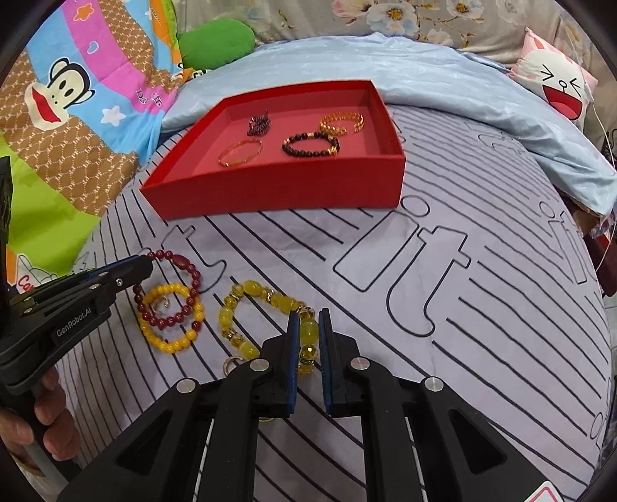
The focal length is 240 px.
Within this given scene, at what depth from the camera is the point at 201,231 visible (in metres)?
0.204

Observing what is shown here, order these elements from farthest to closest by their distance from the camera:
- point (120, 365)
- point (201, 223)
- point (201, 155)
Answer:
point (201, 155)
point (201, 223)
point (120, 365)

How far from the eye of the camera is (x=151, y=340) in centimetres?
14.9

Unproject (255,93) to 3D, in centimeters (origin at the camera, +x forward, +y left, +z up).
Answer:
(30.4, 8.6, 26.2)

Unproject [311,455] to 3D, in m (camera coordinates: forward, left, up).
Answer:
(0.101, -0.001, -0.109)

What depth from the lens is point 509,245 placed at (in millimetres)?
149

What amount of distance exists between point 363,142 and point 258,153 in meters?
0.124

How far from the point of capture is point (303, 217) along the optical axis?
0.633 feet

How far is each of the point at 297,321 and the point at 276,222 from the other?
0.343ft

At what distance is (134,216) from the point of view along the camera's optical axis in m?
0.244

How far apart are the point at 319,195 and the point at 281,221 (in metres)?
0.039

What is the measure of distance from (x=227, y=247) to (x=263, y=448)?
0.151 metres

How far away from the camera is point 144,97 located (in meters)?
0.392

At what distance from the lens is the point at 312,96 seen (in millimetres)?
304

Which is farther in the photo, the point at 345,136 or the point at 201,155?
the point at 201,155

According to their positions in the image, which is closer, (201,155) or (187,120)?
(201,155)

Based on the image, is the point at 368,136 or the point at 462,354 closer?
the point at 462,354

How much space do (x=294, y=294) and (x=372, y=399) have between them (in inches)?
4.02

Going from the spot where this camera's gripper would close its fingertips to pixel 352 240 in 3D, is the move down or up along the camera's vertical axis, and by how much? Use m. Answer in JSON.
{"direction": "up", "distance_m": 0.051}

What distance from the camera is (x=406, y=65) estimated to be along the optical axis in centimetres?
38.2

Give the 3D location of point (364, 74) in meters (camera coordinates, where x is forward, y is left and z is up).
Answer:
(0.333, -0.101, 0.339)

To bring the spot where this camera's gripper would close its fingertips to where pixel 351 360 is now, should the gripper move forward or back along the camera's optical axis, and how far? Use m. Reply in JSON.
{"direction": "back", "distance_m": 0.051}

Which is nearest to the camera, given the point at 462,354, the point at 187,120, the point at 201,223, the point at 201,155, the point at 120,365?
the point at 462,354

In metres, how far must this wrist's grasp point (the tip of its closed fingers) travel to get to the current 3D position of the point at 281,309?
0.031

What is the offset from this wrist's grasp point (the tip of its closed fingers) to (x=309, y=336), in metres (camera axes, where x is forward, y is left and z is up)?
(0.004, 0.001, -0.007)

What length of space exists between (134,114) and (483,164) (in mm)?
658

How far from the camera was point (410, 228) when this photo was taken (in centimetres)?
17.2
